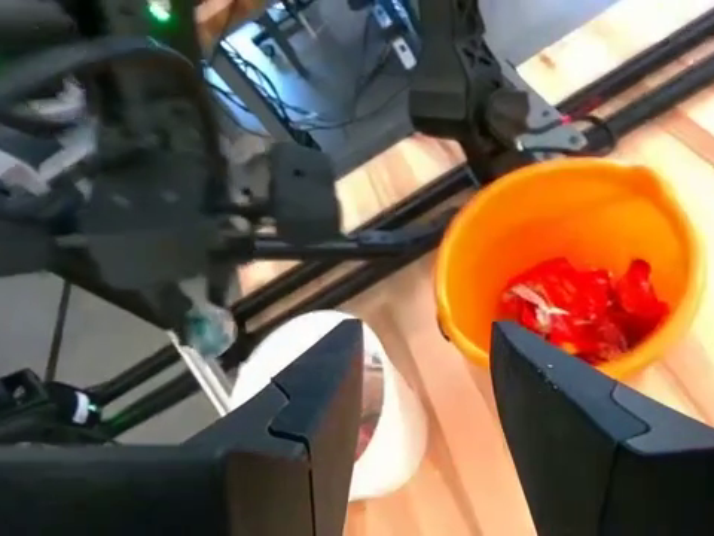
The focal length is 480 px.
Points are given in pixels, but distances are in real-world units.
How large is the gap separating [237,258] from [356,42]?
7.204 ft

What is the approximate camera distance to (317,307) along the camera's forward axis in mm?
557

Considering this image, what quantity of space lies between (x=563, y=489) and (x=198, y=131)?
233 mm

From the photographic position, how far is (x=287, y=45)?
252.4cm

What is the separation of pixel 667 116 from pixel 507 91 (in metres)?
0.191

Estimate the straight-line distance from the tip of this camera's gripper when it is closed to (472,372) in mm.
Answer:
347

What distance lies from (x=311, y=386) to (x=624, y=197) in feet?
1.051

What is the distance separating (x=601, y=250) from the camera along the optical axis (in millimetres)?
376

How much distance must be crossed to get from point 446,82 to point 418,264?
0.662 feet

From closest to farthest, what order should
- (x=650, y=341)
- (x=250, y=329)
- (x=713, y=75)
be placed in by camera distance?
(x=650, y=341) < (x=713, y=75) < (x=250, y=329)

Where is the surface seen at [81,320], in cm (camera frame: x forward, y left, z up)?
(246.4, 134.4, -25.9)

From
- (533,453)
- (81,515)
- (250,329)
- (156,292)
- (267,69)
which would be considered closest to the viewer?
(81,515)

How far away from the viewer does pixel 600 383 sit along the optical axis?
0.072 metres

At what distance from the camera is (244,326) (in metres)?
0.602

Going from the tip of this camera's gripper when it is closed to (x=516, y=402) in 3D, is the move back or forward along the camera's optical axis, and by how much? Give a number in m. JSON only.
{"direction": "back", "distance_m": 0.021}

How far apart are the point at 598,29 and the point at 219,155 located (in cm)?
53.6

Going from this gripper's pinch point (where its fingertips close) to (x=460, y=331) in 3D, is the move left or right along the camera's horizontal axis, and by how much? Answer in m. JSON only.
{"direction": "right", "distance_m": 0.047}

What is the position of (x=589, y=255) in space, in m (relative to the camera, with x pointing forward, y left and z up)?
(0.387, -0.193, 0.010)

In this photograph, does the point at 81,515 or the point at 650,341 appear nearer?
the point at 81,515

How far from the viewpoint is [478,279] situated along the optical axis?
1.234 ft

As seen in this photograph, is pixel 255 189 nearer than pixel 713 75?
Yes

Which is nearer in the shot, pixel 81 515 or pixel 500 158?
pixel 81 515

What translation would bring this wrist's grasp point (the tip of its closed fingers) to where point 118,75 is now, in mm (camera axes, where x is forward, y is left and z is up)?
(118, 127, 105)

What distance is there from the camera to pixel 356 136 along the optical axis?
6.248 ft

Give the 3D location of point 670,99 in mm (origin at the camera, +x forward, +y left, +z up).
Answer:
(455, -312, 168)

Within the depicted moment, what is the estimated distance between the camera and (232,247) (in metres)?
0.272

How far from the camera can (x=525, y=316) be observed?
1.188 ft
